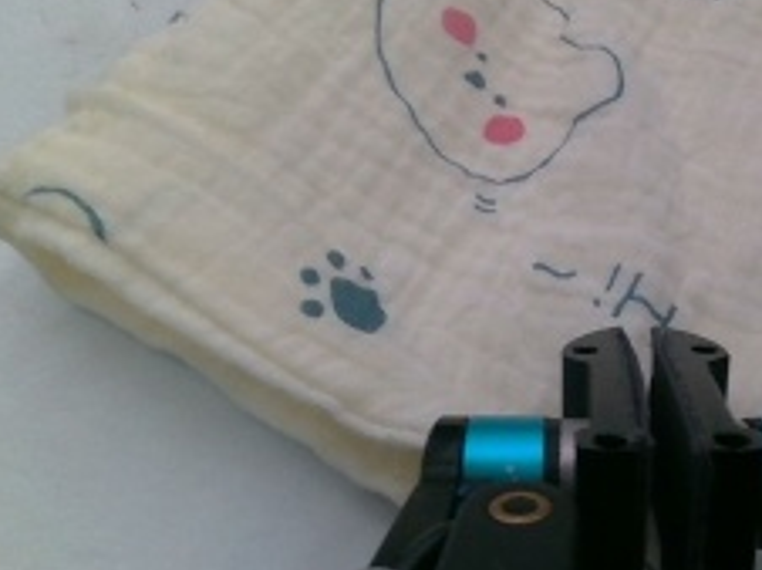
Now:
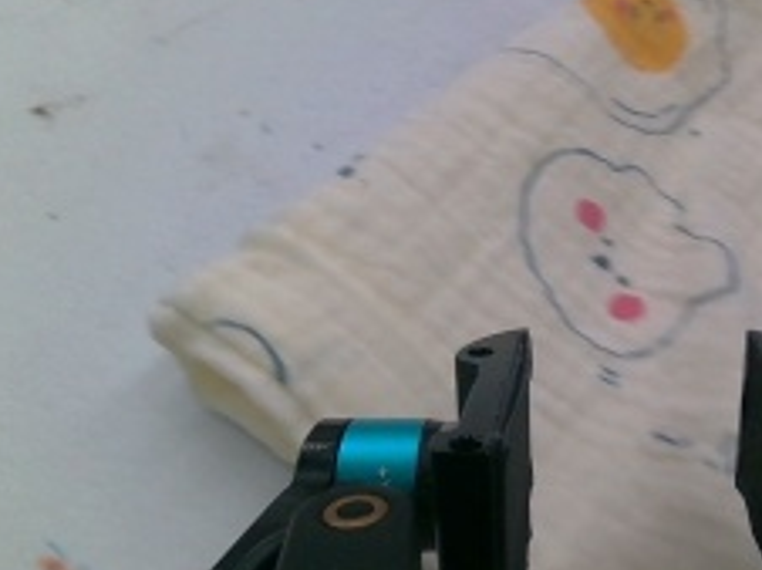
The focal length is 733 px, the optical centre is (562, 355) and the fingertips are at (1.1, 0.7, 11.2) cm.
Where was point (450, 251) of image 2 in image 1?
[292, 72]
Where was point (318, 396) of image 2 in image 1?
[146, 245]
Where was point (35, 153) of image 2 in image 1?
out of view
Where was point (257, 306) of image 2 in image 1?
[71, 165]
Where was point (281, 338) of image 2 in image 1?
[98, 193]
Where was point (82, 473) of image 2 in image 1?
out of view
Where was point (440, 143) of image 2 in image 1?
out of view
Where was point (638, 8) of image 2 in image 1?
out of view
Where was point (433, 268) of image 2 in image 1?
[273, 91]
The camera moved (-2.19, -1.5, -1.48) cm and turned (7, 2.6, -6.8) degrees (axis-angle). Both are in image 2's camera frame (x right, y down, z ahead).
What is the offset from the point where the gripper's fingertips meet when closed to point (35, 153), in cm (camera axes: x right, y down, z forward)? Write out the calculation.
Match in image 1: out of view, so can't triangulate
Estimated depth ≈ 18.8 cm
Right of the camera ≈ -13.7 cm
Down from the camera ≈ -5.3 cm
From the fingertips = (right, down, depth) − fingertips = (-13.7, -5.3, 18.8) − (1.1, 0.7, 11.2) = (-14.8, -6.0, 7.6) cm
Between the fingers? no
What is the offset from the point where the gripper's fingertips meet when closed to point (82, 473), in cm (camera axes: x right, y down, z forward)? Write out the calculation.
Match in image 1: out of view, so can't triangulate
Estimated depth ≈ 13.4 cm
Right of the camera = (x − centre x) × depth / focal length = (82 − 562) × 13.4 / 733 = -8.8 cm
Down from the camera = (y − centre y) × depth / focal length = (473 − 355) × 13.4 / 733 = 2.2 cm
From the fingertips = (right, down, depth) − fingertips = (-8.8, 2.2, 13.4) − (1.1, 0.7, 11.2) = (-9.9, 1.5, 2.2) cm
Between the fingers? no
